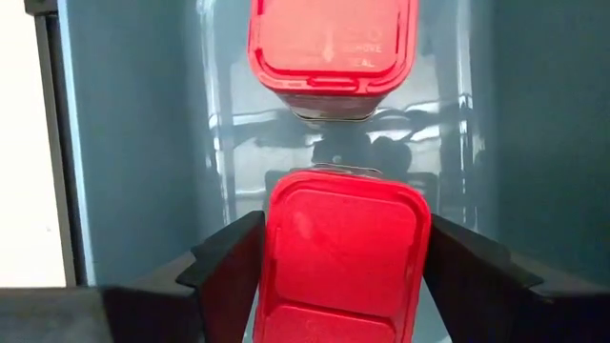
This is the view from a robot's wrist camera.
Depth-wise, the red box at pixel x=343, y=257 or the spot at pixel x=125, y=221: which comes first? the red box at pixel x=343, y=257
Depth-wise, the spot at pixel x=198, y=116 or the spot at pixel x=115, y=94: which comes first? the spot at pixel x=115, y=94
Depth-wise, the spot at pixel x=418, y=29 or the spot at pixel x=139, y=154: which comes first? the spot at pixel x=139, y=154
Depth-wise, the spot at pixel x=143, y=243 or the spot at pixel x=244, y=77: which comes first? the spot at pixel x=143, y=243
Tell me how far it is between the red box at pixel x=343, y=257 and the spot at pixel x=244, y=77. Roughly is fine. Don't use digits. thirteen centimetres
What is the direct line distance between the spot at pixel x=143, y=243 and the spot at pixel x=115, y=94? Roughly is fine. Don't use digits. six centimetres
